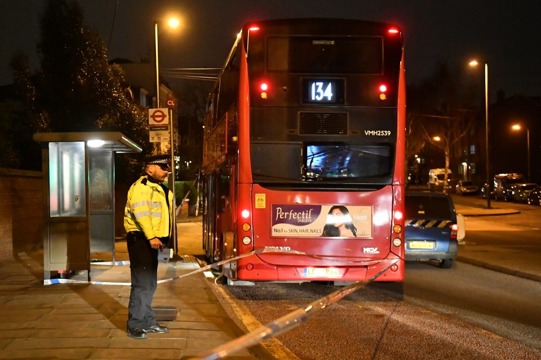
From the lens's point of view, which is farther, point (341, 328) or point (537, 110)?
point (537, 110)

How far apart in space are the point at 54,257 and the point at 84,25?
37.9ft

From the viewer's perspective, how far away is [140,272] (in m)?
6.21

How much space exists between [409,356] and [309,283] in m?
5.44

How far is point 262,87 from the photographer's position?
8.53m

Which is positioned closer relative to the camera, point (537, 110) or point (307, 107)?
point (307, 107)

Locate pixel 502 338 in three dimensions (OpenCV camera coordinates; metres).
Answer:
(2.85, 1.94, 6.91)

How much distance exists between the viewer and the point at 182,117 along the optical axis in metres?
72.5

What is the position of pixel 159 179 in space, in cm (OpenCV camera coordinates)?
(-127, -1, 641)

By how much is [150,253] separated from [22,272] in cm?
577

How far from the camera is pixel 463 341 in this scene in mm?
6711

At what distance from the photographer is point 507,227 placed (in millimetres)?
26000

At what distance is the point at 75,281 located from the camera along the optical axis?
9.55m

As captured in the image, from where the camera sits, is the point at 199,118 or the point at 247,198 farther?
the point at 199,118

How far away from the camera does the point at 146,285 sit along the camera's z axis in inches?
245

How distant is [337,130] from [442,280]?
16.1 ft

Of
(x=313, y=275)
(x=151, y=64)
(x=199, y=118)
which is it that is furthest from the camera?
(x=199, y=118)

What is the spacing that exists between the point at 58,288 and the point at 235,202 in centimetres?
319

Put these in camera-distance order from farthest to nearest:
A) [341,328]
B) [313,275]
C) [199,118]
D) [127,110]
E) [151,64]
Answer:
[199,118], [151,64], [127,110], [313,275], [341,328]

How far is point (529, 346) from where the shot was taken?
6.52 meters

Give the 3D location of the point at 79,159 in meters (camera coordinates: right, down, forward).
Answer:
(-3.59, -0.39, 10.57)

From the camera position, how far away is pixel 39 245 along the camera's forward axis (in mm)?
14758

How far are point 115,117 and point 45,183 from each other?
1110cm
